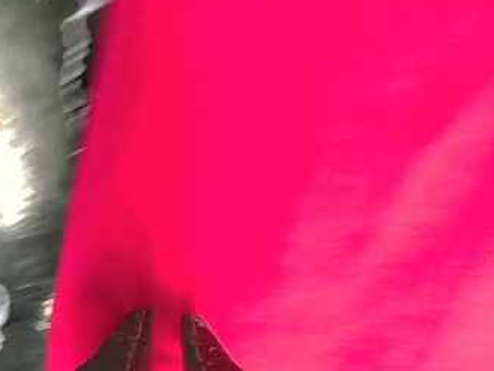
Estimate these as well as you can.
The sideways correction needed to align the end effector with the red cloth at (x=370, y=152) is 47 millimetres to the right.
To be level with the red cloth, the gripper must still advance 25 millimetres.
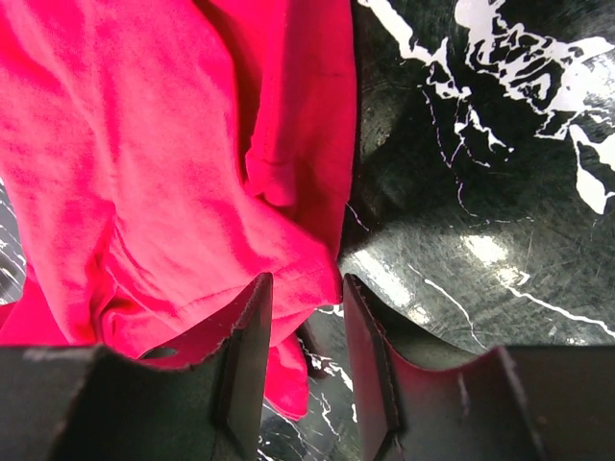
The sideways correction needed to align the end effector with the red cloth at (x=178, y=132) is 60 millimetres to the left.
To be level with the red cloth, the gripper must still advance 68 millimetres.
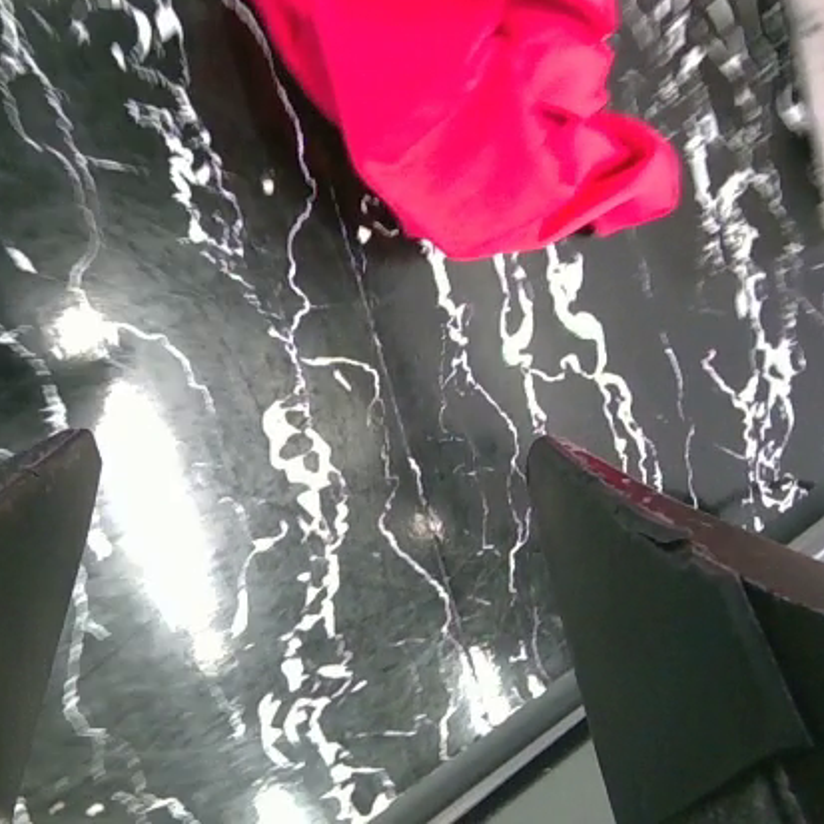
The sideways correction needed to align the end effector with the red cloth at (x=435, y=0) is 38 millimetres to the right.
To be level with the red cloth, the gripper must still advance 171 millimetres.
